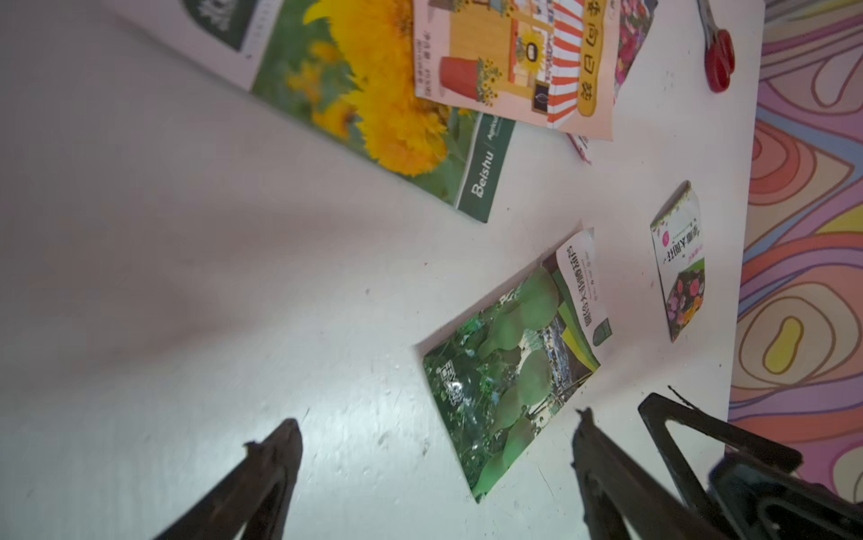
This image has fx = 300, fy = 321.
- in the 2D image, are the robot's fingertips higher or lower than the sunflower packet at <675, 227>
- Lower.
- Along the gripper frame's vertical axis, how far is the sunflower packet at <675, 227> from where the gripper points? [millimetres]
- Down: 27mm.
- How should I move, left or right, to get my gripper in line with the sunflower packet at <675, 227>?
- Right.
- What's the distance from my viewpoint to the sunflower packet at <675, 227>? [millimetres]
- About 330mm.
